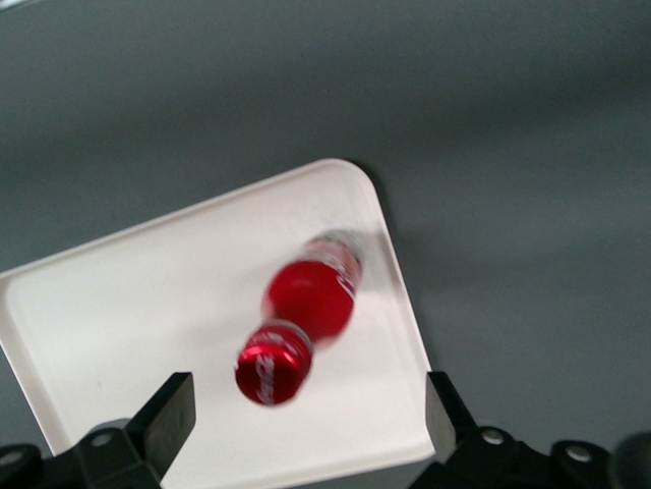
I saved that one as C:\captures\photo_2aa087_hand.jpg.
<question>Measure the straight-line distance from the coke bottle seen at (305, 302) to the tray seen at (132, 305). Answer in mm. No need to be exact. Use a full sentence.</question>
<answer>The distance separating the coke bottle seen at (305, 302) and the tray seen at (132, 305) is roughly 213 mm.</answer>
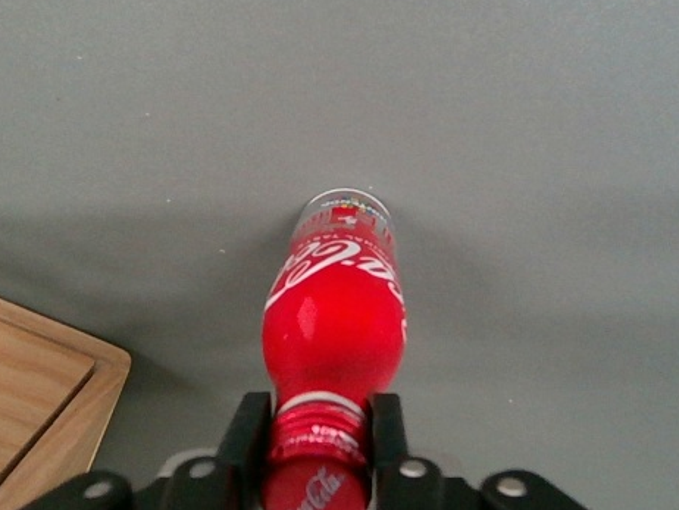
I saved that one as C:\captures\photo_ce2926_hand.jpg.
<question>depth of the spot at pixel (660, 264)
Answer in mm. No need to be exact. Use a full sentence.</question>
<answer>The range from the camera to the spot at pixel (660, 264) is 311 mm.</answer>
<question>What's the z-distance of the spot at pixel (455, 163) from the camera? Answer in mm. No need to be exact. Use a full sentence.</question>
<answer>By my estimate, the spot at pixel (455, 163) is 292 mm from the camera.</answer>
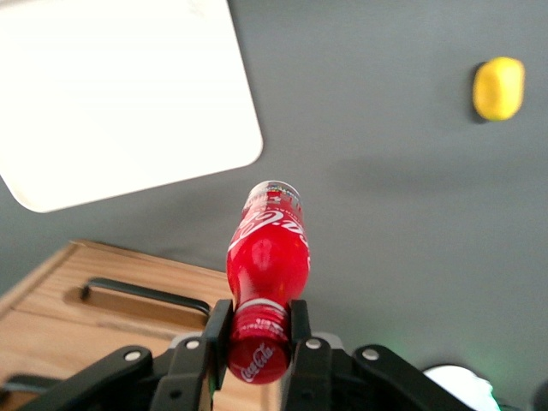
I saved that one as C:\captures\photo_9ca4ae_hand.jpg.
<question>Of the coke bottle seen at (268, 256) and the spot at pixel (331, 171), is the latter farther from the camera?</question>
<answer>Yes.</answer>
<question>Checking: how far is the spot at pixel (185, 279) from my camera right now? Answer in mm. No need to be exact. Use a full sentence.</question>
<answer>The camera sees the spot at pixel (185, 279) at a depth of 522 mm.</answer>
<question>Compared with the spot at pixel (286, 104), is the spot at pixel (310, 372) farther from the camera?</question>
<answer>No.</answer>
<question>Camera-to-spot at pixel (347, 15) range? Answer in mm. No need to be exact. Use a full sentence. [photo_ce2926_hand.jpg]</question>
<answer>The camera is separated from the spot at pixel (347, 15) by 266 mm.</answer>
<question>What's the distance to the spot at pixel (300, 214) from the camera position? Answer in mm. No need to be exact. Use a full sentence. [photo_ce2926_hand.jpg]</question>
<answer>The spot at pixel (300, 214) appears at a camera distance of 303 mm.</answer>
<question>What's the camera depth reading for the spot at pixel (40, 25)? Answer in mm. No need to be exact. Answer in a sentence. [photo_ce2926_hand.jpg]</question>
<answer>The camera's distance to the spot at pixel (40, 25) comes out to 270 mm.</answer>
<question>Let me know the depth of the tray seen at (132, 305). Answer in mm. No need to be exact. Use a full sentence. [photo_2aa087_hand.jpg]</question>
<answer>The tray seen at (132, 305) appears at a camera distance of 351 mm.</answer>
